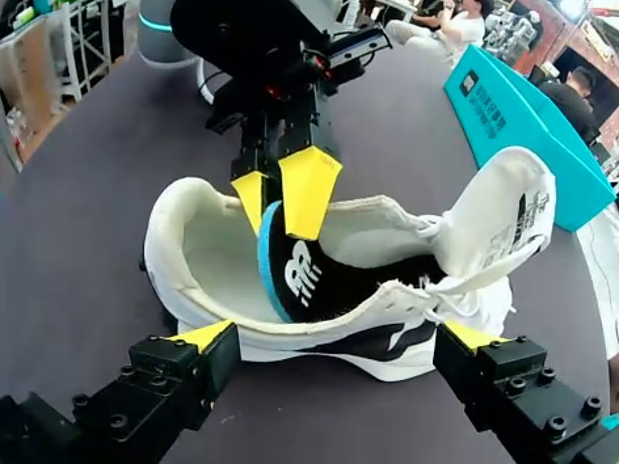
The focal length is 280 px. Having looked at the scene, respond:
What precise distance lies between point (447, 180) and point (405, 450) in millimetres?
332

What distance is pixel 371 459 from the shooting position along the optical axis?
0.508 ft

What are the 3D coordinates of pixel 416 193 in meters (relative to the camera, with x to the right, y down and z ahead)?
(0.128, -0.047, 0.312)

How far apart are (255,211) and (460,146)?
417mm

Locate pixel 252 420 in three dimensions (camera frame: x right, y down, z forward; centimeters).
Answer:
(-4.4, 13.2, 15.9)

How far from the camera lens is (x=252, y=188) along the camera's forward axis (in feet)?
0.452

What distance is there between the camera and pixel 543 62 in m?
2.939

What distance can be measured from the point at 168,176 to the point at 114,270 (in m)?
0.107

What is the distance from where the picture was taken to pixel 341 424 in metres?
0.169

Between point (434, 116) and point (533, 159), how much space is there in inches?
16.10

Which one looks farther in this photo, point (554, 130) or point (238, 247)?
point (554, 130)

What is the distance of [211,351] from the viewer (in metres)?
0.084

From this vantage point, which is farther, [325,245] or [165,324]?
[165,324]

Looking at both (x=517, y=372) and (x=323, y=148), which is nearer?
(x=517, y=372)

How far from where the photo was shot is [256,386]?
173mm

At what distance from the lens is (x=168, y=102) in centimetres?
30.1

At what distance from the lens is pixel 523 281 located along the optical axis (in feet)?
0.925

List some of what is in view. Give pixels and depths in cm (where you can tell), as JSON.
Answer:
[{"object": "insole", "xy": [300, 275], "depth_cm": 12.9}, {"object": "shoe", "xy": [202, 244]}]
